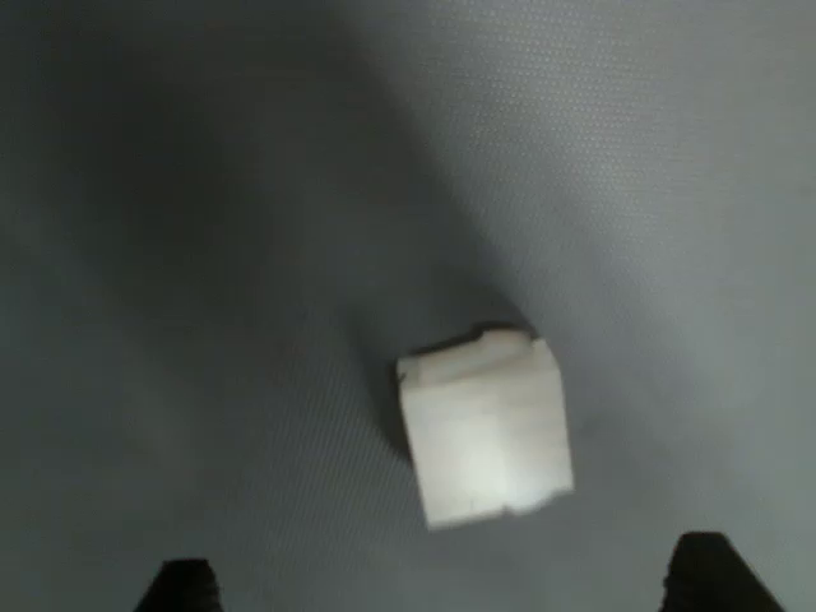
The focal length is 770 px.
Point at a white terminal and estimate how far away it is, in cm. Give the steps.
Pixel: (482, 400)
Edges: (410, 439), (564, 411)
Size in pixels = √((564 − 410)² + (439 − 411)²) = 157 px
True size ≈ 2.8 cm
Distance = focal length × true size ÷ size in pixels = 770 × 2.8 ÷ 157 = 13.7 cm
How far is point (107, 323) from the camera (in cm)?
14.0
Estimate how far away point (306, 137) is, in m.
0.129
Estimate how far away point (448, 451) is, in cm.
14.2
